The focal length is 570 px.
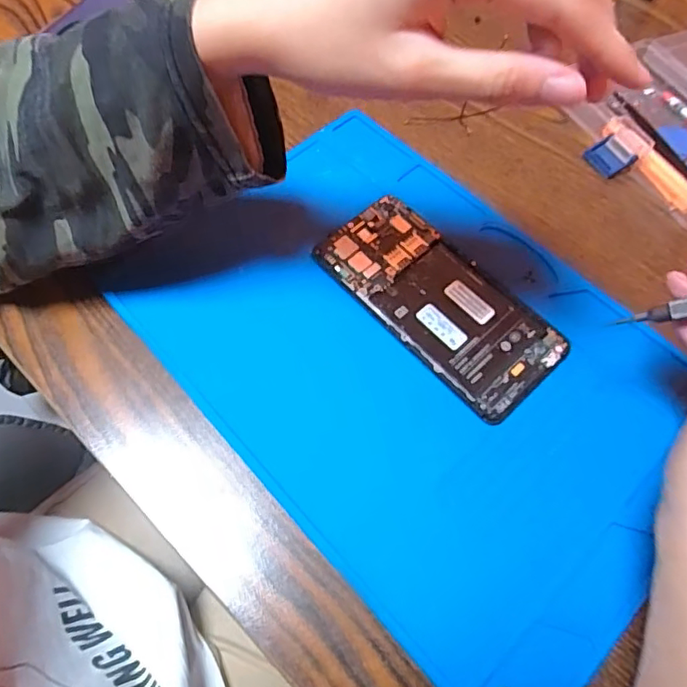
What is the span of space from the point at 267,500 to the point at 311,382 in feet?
0.231

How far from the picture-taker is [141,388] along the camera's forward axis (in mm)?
318

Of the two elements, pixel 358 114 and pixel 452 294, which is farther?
pixel 358 114

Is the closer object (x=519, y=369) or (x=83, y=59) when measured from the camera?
(x=83, y=59)

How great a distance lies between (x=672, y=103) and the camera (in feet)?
1.469

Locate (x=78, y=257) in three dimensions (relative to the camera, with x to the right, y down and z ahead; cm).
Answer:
(-14.3, -4.7, 29.6)

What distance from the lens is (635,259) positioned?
1.264ft

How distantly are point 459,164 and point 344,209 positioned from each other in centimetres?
9.2

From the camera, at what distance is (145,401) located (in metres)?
0.315

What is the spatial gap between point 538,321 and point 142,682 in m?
0.376

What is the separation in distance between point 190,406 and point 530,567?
0.191m

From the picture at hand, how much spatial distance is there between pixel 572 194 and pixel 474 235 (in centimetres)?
8.5

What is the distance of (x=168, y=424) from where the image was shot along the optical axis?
1.018ft

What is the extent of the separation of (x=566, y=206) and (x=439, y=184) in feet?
0.285

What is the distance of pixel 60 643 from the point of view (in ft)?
1.323

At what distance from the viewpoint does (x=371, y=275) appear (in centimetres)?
35.3

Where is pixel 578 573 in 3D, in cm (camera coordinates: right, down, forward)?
(11.2, 11.0, 29.9)

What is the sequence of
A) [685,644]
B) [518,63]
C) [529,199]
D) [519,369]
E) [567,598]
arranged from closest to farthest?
[518,63], [685,644], [567,598], [519,369], [529,199]

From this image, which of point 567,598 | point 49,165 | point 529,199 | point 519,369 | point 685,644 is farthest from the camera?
point 529,199

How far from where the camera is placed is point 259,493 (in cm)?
30.0

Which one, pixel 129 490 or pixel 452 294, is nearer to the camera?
pixel 129 490

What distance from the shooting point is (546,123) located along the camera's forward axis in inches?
17.06

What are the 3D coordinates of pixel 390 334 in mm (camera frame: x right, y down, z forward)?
(26, -6, 340)
